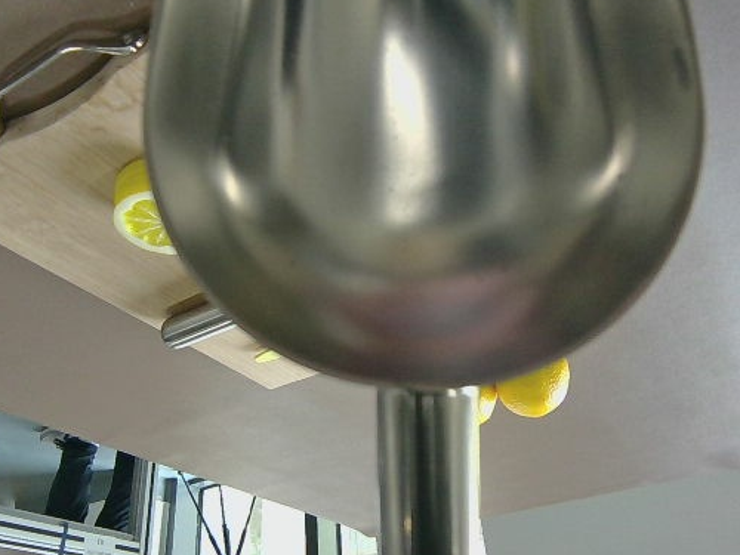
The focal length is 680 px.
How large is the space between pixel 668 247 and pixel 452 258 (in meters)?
0.041

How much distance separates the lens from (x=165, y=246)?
0.405 meters

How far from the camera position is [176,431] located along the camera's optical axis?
73.5cm

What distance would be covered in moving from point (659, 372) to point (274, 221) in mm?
685

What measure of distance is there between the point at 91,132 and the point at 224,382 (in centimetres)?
34.1

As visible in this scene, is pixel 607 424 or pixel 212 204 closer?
pixel 212 204

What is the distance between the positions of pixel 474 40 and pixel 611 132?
0.025 m

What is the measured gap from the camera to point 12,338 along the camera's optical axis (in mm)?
552

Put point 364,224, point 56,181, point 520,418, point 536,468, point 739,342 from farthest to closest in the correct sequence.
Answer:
point 536,468 → point 520,418 → point 739,342 → point 56,181 → point 364,224

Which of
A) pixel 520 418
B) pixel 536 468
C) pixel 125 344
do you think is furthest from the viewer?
pixel 536 468

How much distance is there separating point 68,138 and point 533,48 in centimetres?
32.5

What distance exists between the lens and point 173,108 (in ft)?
0.317

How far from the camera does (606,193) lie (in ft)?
0.318

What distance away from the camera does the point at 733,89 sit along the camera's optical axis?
0.385m

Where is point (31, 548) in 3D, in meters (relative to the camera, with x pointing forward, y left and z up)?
(1.267, 0.640, -0.512)

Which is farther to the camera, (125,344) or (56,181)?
(125,344)

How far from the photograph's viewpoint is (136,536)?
1478mm

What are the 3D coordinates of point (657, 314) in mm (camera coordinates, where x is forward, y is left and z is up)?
(595, -249, -32)

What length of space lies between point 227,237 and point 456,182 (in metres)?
0.033

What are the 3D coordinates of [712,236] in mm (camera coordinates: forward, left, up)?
(502, -250, 30)

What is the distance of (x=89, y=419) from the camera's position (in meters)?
0.692

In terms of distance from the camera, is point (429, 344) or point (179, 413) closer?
point (429, 344)

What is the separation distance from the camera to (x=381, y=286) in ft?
0.295
